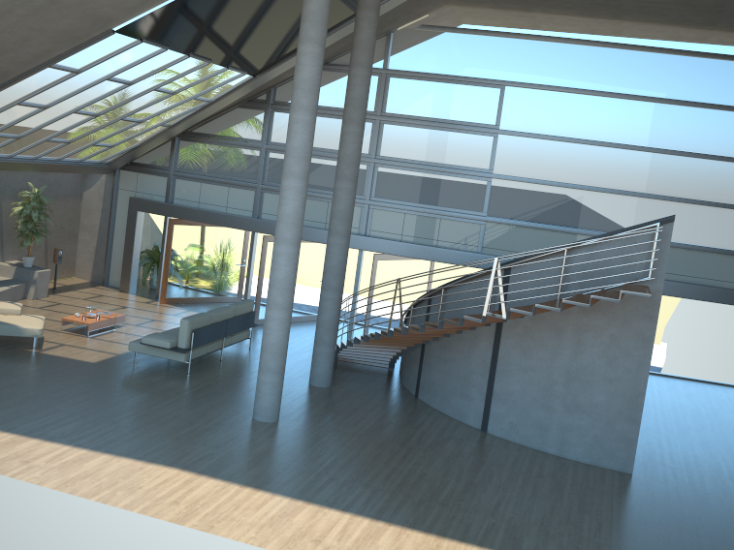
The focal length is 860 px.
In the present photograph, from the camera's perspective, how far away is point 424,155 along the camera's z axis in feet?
57.9

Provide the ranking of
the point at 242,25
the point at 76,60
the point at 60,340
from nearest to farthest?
the point at 76,60 < the point at 242,25 < the point at 60,340

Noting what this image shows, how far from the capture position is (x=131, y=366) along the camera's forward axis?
14090 mm

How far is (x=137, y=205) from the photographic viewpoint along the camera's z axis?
1999 cm

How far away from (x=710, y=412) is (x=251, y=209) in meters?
10.2

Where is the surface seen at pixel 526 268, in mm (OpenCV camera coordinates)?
(2334, -95, 12630)

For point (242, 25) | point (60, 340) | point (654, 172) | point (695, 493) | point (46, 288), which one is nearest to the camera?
point (695, 493)

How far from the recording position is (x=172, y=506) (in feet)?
29.6

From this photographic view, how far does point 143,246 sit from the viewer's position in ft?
73.4

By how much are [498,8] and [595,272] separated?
700cm

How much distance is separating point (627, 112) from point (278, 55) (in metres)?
6.89

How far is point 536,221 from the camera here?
17324 millimetres

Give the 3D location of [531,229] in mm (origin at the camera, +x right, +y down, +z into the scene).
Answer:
(3311, -910, 17352)

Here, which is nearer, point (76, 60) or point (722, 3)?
point (76, 60)

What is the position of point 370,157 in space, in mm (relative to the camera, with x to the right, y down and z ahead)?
(81, -2469, 17940)

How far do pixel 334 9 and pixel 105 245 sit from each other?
9.32m

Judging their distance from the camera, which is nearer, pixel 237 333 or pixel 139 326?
pixel 237 333

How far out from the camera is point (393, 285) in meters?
18.3

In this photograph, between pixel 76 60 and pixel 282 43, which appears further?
pixel 282 43

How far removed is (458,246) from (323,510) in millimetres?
9093

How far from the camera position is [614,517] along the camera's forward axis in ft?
34.3

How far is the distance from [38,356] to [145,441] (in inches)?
161

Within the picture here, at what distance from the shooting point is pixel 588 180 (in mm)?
17083
